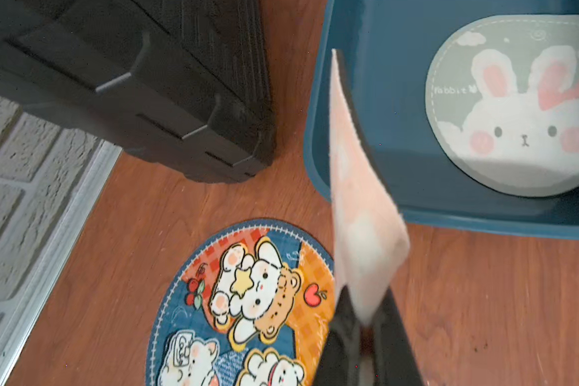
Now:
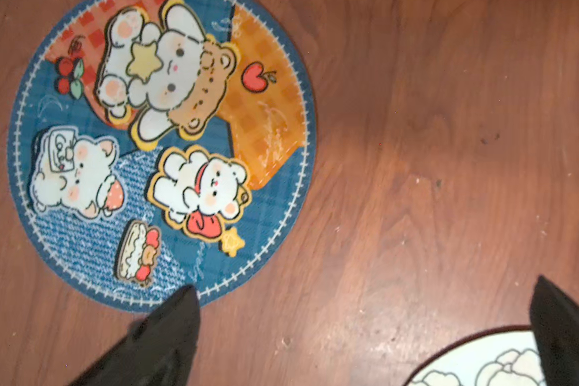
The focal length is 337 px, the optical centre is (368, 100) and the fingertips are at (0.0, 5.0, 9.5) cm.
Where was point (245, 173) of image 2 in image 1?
[303, 372]
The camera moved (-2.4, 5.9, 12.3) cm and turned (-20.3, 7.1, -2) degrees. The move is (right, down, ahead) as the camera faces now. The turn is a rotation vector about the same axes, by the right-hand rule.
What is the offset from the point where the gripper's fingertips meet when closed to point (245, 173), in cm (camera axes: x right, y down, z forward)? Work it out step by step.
Match in image 1: (303, 372)
Lens distortion: small, but non-square pixels can throw off triangulation
Depth by eye ≈ 19.6 cm
Right of the camera ≈ -7.1 cm
Down from the camera ≈ 4.0 cm
From the fingertips = (right, down, depth) - fingertips = (-7.1, 4.0, 19.6) - (0.0, 5.0, 9.5) = (-7.1, -1.0, 10.1) cm
If I closed now, would that point be between the fingertips? no
